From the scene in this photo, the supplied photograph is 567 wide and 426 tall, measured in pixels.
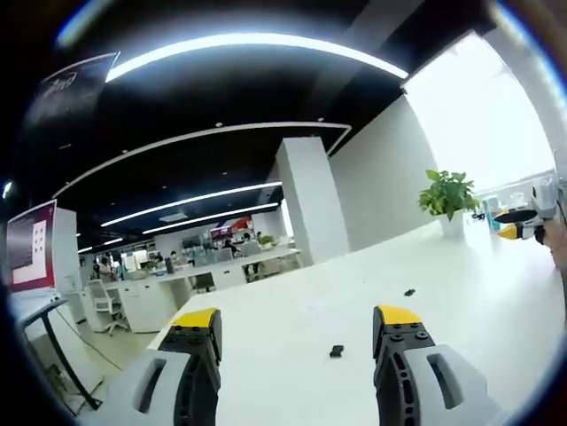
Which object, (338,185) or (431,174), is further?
(338,185)

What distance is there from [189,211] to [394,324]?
15.941ft

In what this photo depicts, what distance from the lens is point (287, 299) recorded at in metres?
0.59

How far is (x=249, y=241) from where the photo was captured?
152.66 inches

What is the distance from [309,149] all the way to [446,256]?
2574 millimetres

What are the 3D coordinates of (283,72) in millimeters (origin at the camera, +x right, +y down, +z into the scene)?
(-86, -1554, 1494)

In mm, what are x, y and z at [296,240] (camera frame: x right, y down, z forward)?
(67, 285, 3018)

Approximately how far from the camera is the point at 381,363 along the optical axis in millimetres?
65

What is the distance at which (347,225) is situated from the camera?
135.52 inches

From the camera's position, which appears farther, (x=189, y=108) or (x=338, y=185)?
(x=338, y=185)

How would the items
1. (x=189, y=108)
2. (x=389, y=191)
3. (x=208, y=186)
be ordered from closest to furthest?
(x=189, y=108)
(x=389, y=191)
(x=208, y=186)

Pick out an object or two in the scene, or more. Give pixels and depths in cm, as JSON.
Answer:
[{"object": "potted plant", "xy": [447, 193], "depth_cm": 64.6}]

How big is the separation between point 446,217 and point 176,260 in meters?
4.88

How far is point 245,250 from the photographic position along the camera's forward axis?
3.83 meters

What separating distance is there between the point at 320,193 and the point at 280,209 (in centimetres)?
206.5

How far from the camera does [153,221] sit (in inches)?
156.48

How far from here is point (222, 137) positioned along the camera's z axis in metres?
2.34

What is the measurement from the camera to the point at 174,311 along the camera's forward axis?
6.232ft
